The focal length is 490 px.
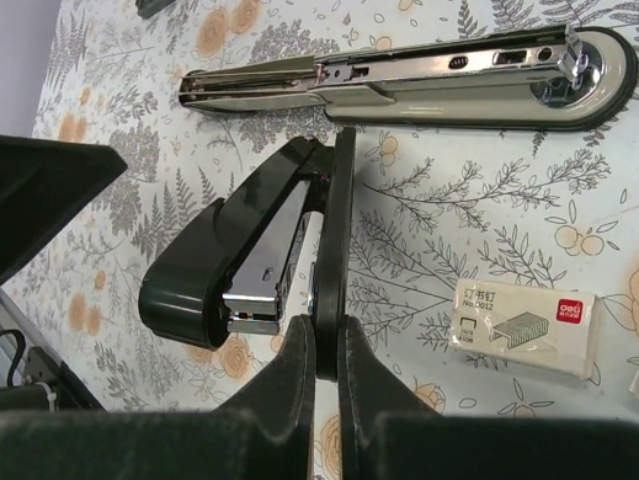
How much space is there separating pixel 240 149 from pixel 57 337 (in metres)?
0.326

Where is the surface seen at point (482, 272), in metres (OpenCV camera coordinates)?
(0.074, 0.015, 0.217)

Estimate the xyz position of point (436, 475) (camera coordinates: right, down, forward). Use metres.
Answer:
(0.008, 0.015, 0.030)

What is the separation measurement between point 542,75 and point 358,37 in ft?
0.430

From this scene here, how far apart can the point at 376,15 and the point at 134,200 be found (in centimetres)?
27.1

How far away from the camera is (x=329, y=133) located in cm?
29.3

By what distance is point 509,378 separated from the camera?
0.662ft

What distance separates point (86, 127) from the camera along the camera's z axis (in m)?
0.538

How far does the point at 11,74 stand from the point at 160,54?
33.7cm

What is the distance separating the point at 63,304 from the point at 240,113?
314 millimetres

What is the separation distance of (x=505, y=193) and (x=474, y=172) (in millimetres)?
19

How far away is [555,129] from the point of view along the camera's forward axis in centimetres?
20.3

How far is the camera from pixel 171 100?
42.2 cm

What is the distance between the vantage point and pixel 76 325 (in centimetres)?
48.8

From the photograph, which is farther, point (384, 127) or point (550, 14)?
point (384, 127)

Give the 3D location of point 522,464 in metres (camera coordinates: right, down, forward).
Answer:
(0.013, 0.015, 0.030)

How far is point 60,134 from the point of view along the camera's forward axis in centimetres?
58.5

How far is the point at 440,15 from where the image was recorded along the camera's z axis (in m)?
0.253

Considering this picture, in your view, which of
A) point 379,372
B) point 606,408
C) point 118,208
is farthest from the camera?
point 118,208

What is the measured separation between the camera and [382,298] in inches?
9.89

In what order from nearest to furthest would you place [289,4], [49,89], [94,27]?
[289,4]
[94,27]
[49,89]

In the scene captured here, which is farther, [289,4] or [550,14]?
[289,4]
